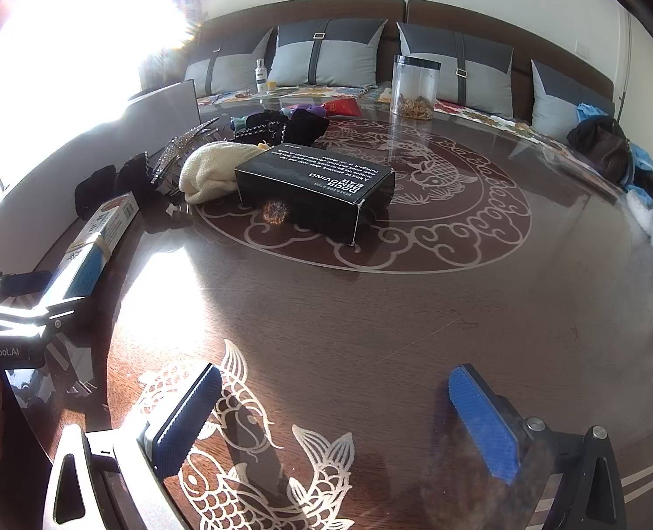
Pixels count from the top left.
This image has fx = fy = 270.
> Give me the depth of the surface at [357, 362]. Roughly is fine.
around 12cm
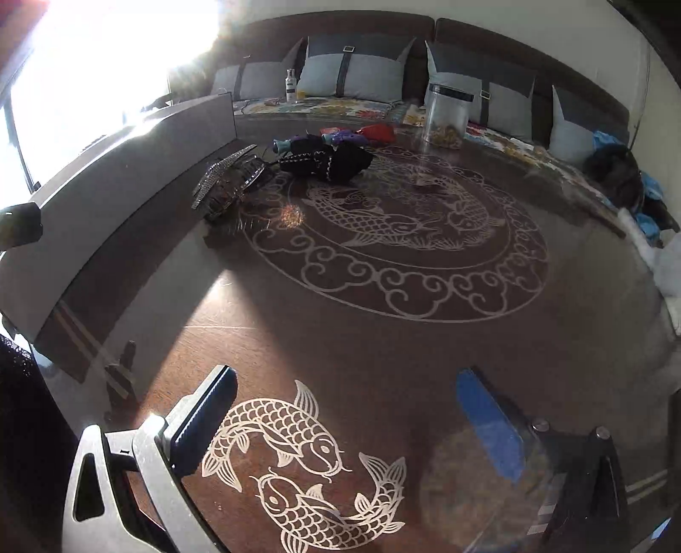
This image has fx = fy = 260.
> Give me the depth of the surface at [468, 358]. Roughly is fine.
around 15cm
